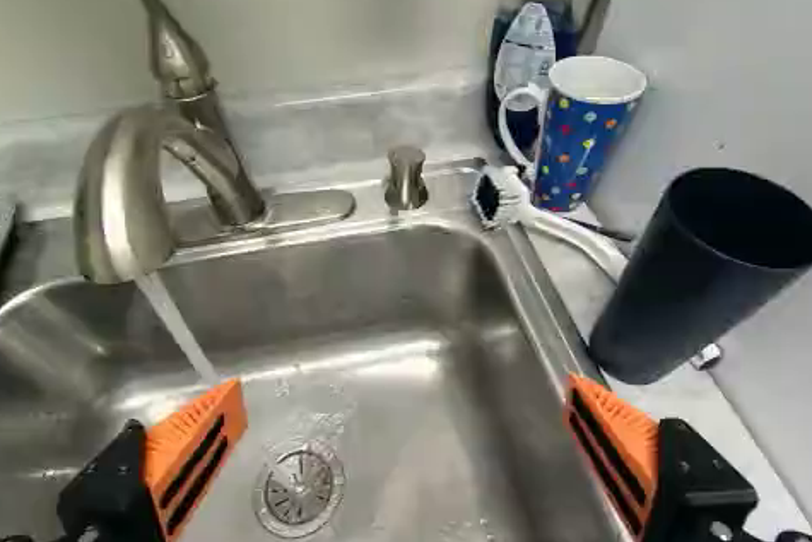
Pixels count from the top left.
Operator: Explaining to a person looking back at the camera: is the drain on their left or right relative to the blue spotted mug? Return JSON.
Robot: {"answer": "right"}
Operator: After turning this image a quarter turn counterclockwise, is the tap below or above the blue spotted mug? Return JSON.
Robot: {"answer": "below"}
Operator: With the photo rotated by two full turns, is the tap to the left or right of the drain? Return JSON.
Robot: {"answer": "left"}
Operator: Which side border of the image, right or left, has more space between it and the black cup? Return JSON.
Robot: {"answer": "left"}
